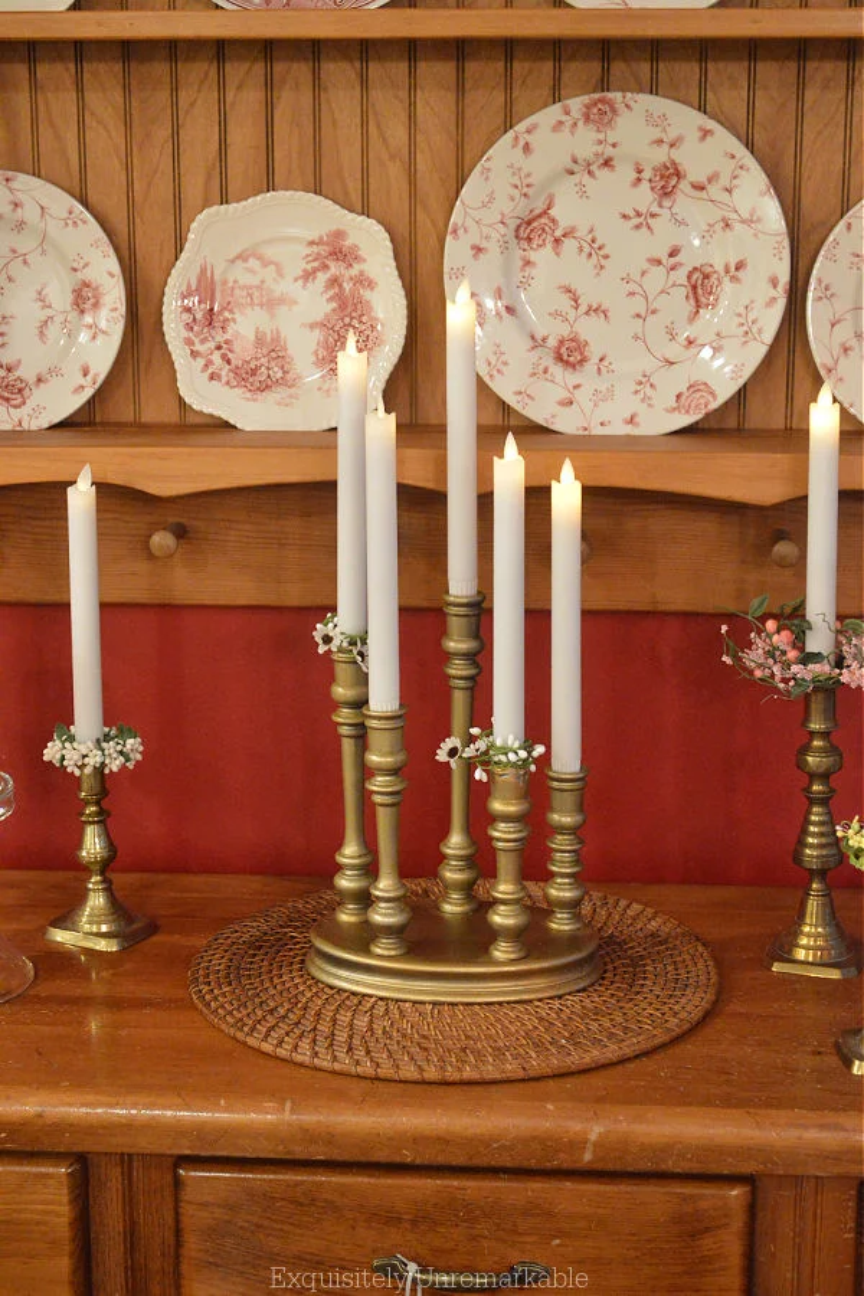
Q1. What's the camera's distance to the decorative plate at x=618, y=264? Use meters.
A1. 1.76 metres.

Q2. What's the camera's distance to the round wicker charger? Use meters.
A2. 1.54 metres.

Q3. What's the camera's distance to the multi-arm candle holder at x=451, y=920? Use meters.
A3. 1.66 metres.

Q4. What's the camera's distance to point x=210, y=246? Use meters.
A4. 1.78 metres.

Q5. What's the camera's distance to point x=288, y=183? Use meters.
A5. 1.78 metres.

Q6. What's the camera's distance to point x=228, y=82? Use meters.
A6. 1.77 metres.

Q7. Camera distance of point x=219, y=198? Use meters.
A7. 1.78 metres.

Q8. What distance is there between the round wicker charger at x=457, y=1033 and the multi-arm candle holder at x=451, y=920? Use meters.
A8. 0.13 metres.

